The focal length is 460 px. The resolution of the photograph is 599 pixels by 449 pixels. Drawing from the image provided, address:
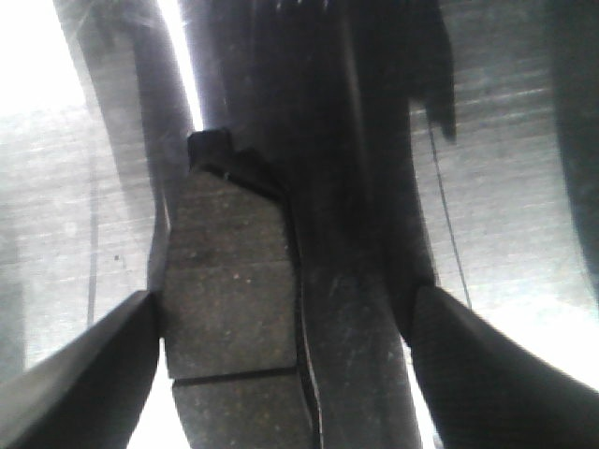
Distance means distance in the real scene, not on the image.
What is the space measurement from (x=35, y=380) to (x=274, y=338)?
0.183ft

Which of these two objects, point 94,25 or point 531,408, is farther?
point 94,25

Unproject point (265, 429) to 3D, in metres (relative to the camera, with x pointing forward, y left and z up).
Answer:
(0.115, 0.006, -0.056)

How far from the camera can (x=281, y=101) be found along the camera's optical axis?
0.385 ft

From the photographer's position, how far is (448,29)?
0.113 meters

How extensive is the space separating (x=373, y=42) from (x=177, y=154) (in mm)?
57

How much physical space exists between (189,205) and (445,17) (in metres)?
0.077

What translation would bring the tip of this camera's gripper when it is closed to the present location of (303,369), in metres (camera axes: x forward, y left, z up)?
(0.004, -0.004, -0.015)

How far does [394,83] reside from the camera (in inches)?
4.56

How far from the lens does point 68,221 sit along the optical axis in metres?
0.127

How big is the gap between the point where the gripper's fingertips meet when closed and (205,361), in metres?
0.024

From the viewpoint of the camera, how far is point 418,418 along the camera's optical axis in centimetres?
13.6

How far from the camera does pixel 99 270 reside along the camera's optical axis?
13.0 cm

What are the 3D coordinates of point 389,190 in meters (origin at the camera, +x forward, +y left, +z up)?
(0.122, -0.027, 0.004)

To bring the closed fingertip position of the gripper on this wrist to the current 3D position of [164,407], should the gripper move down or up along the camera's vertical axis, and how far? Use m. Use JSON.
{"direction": "down", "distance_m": 0.030}

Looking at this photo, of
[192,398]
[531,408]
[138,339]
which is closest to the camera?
[531,408]

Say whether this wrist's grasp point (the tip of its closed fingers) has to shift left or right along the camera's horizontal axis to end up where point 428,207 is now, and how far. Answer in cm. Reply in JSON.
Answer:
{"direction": "right", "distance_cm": 3.7}

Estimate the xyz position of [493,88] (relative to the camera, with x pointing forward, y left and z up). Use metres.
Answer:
(0.116, -0.051, 0.029)

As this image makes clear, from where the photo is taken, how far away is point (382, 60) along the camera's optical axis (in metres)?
0.114

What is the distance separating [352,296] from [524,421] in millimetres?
63

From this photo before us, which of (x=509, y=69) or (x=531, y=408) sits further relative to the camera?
(x=509, y=69)

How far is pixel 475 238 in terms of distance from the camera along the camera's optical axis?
0.410 feet

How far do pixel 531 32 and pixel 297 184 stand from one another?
2.68 inches

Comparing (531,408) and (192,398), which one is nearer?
(531,408)

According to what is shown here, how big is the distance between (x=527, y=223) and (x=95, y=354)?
10.8cm

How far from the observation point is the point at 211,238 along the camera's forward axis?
0.113 meters

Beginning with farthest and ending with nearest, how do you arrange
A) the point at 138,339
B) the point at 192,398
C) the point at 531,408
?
1. the point at 192,398
2. the point at 138,339
3. the point at 531,408
